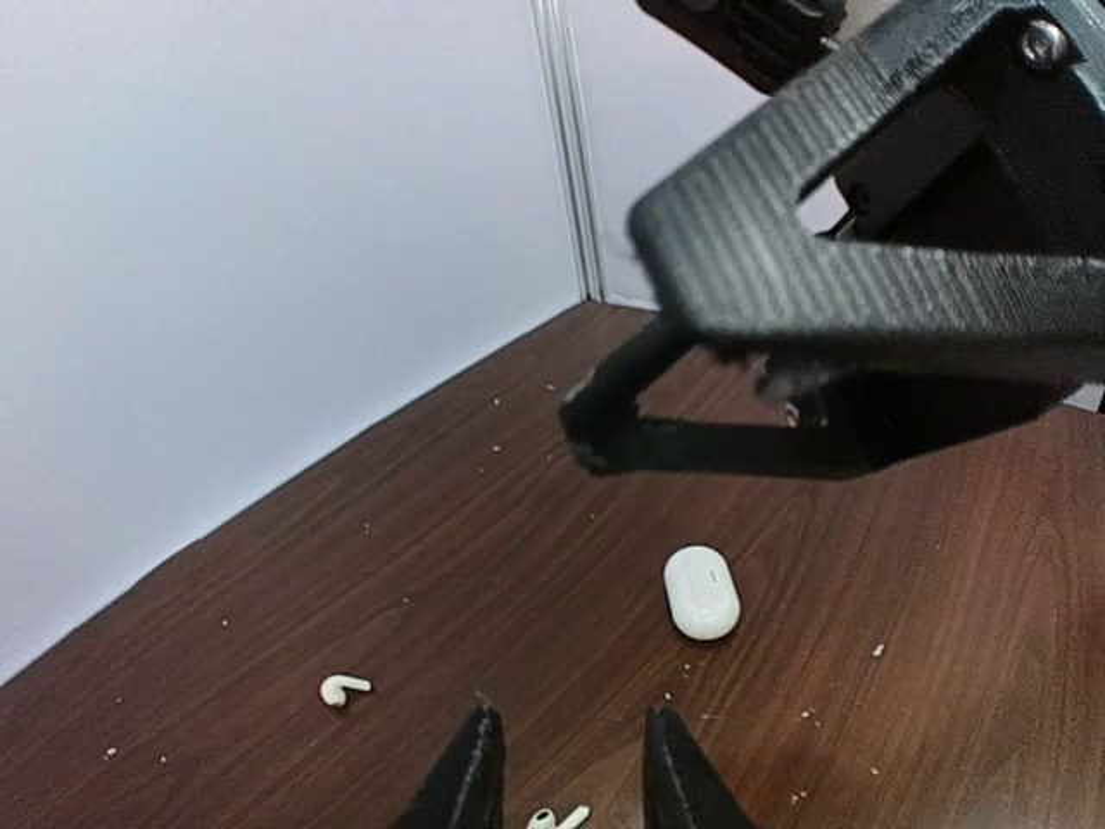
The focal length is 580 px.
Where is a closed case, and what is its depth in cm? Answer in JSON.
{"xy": [701, 593], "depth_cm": 32.2}
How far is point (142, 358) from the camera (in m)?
0.421
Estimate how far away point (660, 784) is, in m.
0.069
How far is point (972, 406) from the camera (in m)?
0.095
